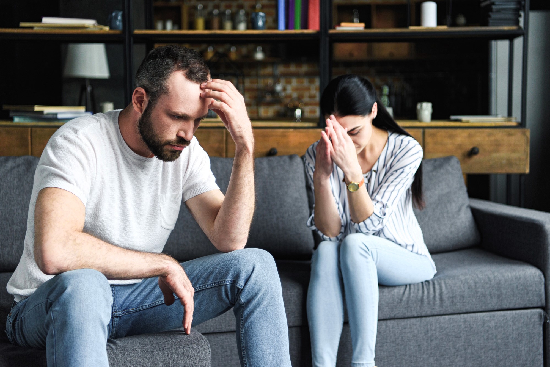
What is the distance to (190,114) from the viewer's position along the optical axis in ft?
3.81

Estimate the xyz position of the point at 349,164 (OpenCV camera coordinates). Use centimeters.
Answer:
(24, -6, 158)

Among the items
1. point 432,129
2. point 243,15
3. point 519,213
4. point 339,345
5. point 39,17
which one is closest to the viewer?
point 339,345

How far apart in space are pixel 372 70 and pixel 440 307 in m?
3.83

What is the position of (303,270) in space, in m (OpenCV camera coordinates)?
(0.10, 0.32, 1.76)

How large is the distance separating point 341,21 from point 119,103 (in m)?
2.39

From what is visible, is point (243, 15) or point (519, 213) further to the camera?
point (243, 15)

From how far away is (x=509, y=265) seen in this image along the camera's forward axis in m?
1.74

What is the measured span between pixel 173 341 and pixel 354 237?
69cm

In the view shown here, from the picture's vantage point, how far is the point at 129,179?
1.25 metres

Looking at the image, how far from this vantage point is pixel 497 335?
1.66m

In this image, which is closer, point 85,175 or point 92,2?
point 85,175

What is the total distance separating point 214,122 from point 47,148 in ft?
4.76

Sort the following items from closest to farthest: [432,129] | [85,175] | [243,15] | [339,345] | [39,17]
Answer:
[85,175]
[339,345]
[432,129]
[39,17]
[243,15]

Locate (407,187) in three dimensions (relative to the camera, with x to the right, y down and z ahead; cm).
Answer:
(47, 1, 172)

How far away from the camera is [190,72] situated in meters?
1.15

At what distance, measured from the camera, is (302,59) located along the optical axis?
16.8 feet

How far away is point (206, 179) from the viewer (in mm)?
1366

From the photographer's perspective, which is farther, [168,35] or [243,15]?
[243,15]

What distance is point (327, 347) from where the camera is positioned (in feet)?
4.86

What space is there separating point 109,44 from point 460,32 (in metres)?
2.96

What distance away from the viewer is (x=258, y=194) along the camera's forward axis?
6.33ft

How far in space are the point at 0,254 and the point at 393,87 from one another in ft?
13.5
